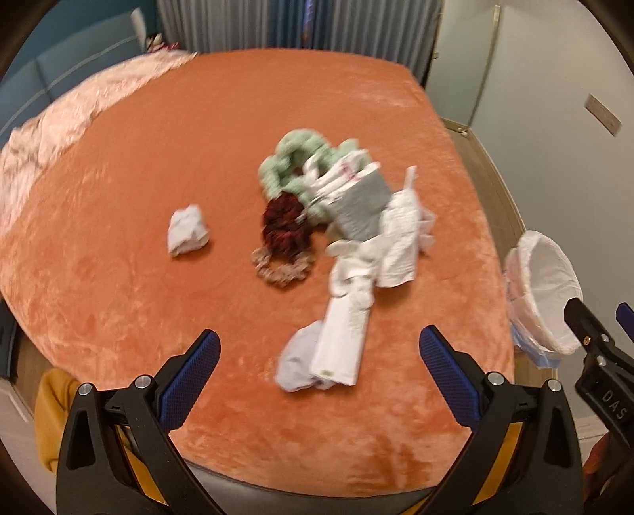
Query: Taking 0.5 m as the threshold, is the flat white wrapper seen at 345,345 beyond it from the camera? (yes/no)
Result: no
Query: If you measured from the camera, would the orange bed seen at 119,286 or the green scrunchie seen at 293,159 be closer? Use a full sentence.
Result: Checking the orange bed seen at 119,286 against the green scrunchie seen at 293,159, the one with less depth is the orange bed.
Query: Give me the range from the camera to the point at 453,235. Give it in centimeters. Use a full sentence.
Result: The range from the camera to the point at 453,235 is 35.5 cm.
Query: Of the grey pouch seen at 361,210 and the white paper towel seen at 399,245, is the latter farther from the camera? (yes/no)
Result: no
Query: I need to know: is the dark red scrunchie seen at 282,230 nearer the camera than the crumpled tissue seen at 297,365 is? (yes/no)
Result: no
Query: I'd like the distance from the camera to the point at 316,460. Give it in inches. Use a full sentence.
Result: The z-distance from the camera to the point at 316,460 is 7.3 in.
